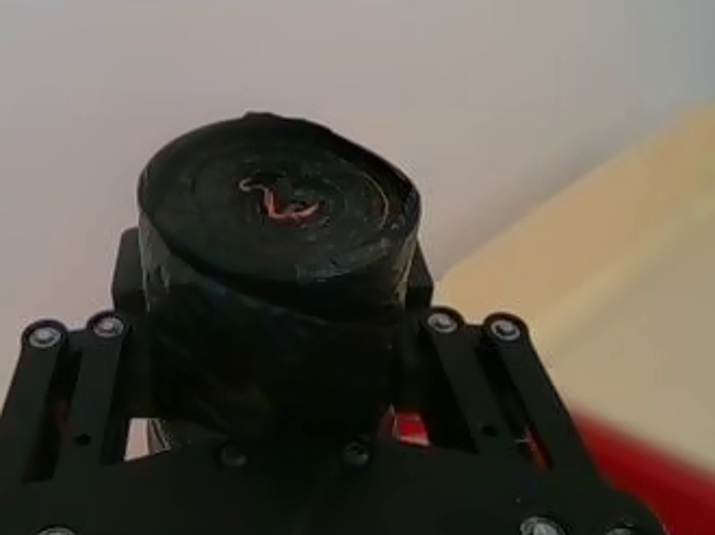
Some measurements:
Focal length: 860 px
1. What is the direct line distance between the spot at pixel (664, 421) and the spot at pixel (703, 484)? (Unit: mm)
139
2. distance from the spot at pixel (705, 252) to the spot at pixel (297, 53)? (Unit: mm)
331
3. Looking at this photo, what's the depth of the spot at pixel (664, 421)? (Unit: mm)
490
